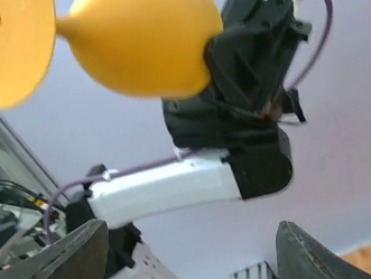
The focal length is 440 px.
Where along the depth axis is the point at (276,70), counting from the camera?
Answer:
36.3 centimetres.
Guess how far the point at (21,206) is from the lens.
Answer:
95.3 centimetres.
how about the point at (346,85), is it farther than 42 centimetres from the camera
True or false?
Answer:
True.
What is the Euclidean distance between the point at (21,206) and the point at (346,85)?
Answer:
70.9 centimetres.
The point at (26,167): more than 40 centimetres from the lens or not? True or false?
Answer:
True.
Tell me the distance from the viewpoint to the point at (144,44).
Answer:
26.4 centimetres.
